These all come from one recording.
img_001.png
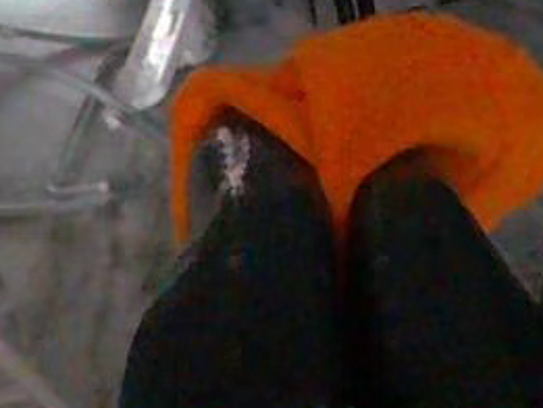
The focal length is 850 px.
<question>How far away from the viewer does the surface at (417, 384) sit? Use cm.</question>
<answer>6.2 centimeters</answer>
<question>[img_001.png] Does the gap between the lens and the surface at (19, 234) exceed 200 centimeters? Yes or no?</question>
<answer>no</answer>
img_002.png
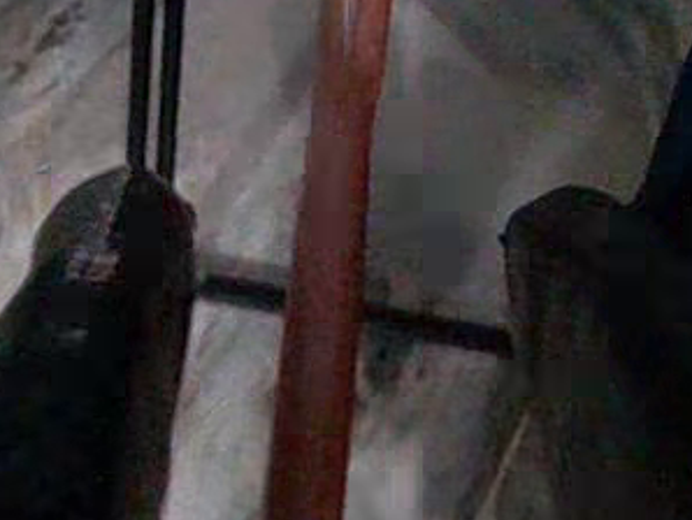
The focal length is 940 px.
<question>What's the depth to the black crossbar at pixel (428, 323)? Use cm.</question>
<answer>85.6 centimeters</answer>
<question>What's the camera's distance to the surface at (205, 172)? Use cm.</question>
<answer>94.2 centimeters</answer>
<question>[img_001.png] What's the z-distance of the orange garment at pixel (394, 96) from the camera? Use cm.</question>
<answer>8.6 centimeters</answer>
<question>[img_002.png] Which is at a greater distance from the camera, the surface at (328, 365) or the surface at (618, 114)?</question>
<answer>the surface at (618, 114)</answer>
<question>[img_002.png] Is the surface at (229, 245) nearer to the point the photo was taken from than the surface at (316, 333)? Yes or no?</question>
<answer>no</answer>
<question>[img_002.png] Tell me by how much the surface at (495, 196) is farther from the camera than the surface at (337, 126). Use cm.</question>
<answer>85.2 centimeters</answer>
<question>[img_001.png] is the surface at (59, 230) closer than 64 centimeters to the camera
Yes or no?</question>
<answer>no</answer>
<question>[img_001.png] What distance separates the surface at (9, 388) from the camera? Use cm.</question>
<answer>79.3 centimeters</answer>
